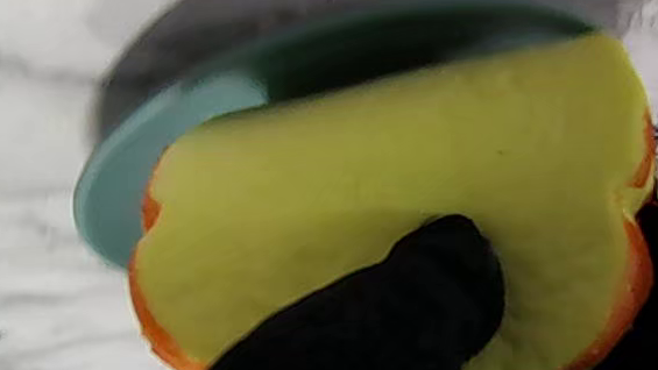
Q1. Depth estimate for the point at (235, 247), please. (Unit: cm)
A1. Approx. 12.6 cm

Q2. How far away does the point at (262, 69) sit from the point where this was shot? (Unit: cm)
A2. Approx. 15.2 cm

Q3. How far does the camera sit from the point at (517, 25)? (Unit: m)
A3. Approx. 0.153 m

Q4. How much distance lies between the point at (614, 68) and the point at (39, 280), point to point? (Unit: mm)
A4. Approx. 241 mm

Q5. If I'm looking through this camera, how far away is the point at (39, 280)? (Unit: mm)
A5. Approx. 277 mm

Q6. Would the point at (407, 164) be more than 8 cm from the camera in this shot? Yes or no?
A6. Yes

